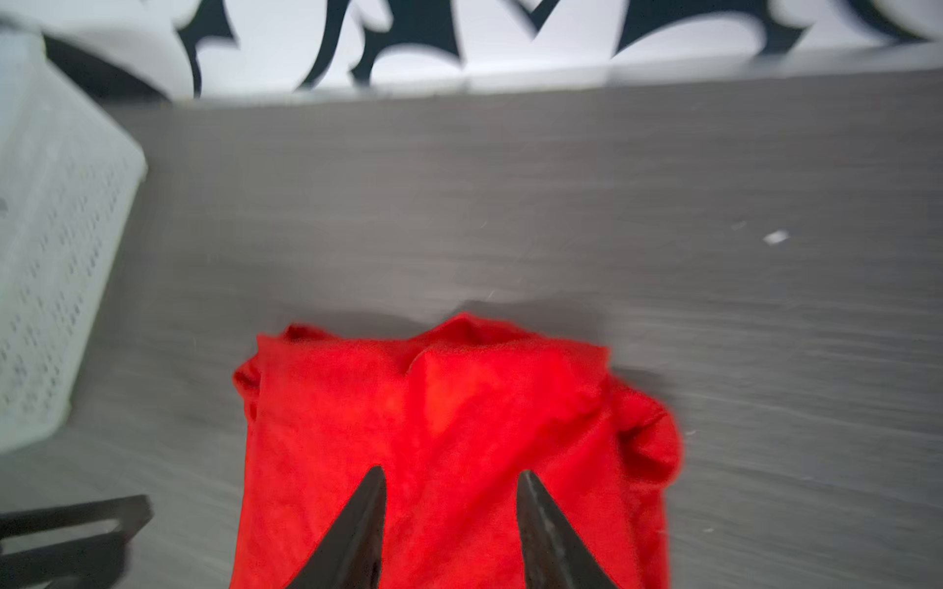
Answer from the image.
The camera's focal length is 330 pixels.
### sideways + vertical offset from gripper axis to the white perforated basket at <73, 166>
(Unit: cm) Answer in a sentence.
To center the white perforated basket at <73, 166> on the tool axis, the gripper moves 33.2 centimetres to the left and 5.3 centimetres up.

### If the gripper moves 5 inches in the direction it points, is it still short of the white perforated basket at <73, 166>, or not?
Yes.

